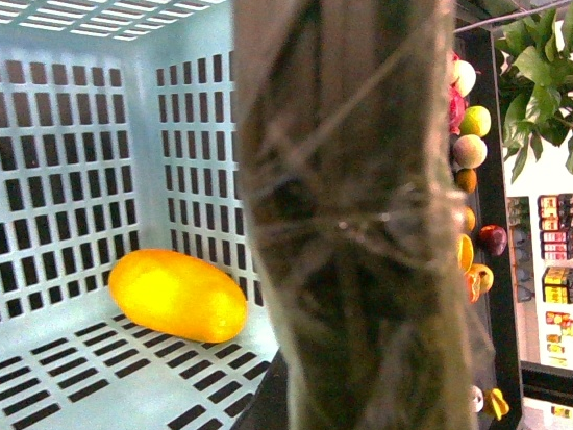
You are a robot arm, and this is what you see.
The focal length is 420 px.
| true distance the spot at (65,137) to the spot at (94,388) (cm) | 18.2 |
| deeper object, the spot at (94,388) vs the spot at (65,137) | spot at (65,137) |
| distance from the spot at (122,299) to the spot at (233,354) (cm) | 9.9 |
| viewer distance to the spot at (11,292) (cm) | 29.2 |
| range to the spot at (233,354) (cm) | 29.9 |
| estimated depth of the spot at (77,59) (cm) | 31.2 |
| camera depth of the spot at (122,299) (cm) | 32.0 |
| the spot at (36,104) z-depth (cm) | 29.4 |
